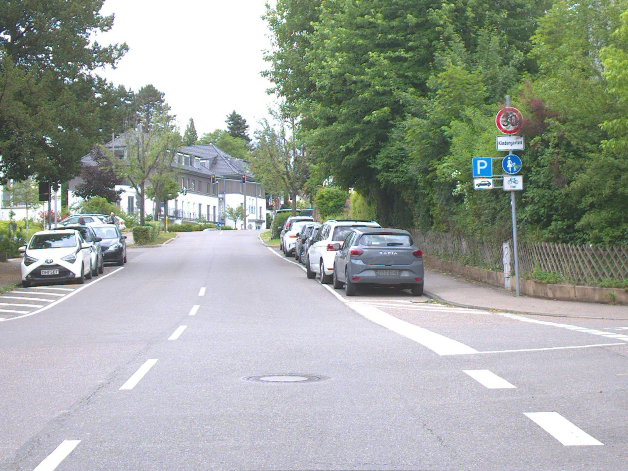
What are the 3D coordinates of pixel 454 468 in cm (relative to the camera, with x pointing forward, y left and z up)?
(810, -85, -139)

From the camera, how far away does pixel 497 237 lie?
107 ft

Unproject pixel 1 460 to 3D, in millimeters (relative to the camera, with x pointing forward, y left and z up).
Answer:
(8502, 1968, -1410)

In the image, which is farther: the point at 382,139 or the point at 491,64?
the point at 382,139

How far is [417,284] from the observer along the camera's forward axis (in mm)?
30478

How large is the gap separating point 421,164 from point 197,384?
2619cm

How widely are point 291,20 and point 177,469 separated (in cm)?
4456

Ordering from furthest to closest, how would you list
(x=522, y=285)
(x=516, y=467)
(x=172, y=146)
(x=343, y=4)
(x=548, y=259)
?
(x=172, y=146) > (x=343, y=4) > (x=522, y=285) > (x=548, y=259) > (x=516, y=467)

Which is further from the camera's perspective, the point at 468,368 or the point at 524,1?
the point at 524,1

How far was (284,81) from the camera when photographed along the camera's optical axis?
50.6m

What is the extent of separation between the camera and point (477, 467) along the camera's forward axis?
26.8ft

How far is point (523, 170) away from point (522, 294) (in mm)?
2689

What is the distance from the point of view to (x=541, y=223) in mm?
29461

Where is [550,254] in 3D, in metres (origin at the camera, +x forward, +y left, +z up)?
(28.19, -4.98, -0.40)

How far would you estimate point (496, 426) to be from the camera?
9752 millimetres

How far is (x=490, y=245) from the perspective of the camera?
3390cm

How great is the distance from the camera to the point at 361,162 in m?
47.9

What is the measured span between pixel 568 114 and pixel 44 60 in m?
20.6

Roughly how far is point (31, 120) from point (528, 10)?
16.0m

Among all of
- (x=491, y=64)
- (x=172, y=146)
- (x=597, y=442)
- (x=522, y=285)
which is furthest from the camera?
(x=172, y=146)

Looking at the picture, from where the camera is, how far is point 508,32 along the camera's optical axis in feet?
145

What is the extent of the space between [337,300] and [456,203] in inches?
394

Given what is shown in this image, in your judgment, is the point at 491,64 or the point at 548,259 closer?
the point at 548,259
